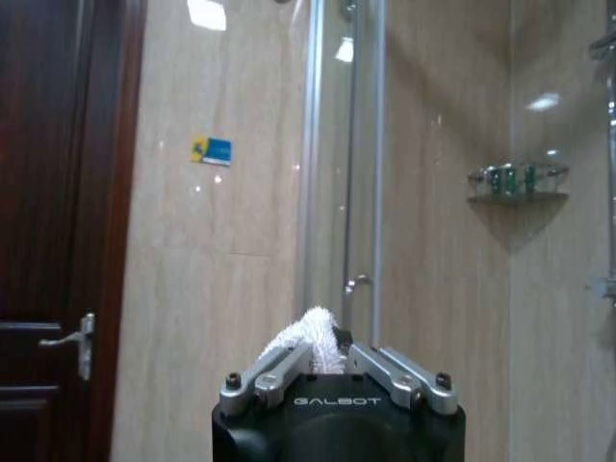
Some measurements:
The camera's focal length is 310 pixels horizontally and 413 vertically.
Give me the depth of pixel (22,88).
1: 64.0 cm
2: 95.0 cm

2

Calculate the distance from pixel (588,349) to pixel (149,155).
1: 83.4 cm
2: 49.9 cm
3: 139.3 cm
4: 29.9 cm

3

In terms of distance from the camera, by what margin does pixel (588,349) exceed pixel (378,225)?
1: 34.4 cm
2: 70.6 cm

1

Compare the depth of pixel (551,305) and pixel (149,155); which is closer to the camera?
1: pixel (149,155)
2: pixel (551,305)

1

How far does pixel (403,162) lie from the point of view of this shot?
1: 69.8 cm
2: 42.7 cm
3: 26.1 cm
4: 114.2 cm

4

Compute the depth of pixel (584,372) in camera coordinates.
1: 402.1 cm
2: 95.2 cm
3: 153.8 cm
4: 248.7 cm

2

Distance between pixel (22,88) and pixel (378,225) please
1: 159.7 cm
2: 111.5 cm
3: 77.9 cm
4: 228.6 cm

2

